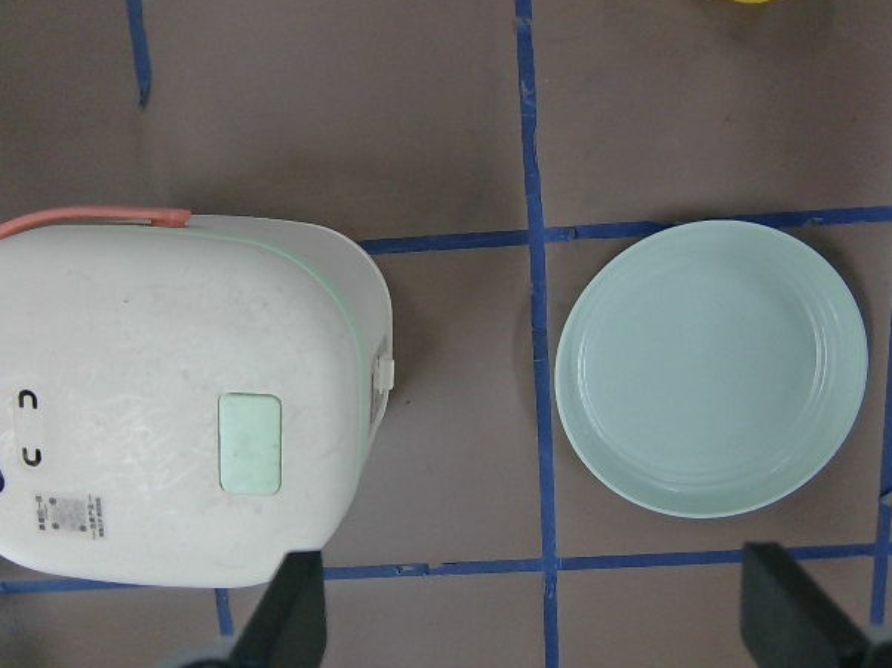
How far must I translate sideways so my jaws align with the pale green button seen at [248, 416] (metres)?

0.108 to the left

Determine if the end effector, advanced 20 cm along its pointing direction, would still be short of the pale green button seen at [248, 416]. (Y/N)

N

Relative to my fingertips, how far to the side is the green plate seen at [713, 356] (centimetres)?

14.4 to the right

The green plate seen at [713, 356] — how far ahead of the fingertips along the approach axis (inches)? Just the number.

11.7

